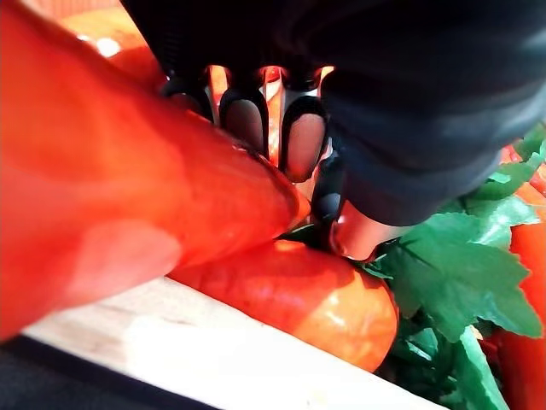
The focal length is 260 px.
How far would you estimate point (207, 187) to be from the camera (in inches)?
2.90

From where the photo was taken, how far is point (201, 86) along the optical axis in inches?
3.57

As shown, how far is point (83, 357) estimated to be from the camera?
61 mm

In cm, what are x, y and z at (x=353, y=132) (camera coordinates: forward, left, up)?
(6.4, -1.8, 2.0)

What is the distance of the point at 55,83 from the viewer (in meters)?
0.044

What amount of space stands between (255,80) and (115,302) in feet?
0.270

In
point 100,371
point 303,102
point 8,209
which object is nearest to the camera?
point 8,209

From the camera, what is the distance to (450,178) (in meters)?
0.063

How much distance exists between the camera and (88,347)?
0.063 m

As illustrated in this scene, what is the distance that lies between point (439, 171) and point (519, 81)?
0.86 inches

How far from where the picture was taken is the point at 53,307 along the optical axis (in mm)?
54

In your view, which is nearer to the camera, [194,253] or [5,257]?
[5,257]

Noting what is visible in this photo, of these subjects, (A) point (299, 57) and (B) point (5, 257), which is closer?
(B) point (5, 257)

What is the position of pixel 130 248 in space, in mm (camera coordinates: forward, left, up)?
(61, 35, -9)

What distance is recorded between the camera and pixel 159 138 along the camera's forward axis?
6.1 centimetres

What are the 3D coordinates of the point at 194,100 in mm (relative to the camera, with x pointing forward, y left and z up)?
(92, 30, 40)

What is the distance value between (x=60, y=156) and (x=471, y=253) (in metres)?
0.123

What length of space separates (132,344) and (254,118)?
80mm

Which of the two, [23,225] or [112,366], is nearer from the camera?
[23,225]

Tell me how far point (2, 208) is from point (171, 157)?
0.031m

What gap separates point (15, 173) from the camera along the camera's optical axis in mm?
40

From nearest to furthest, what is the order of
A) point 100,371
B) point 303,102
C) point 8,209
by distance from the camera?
point 8,209 < point 100,371 < point 303,102

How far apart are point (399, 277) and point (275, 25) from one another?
10.3 cm
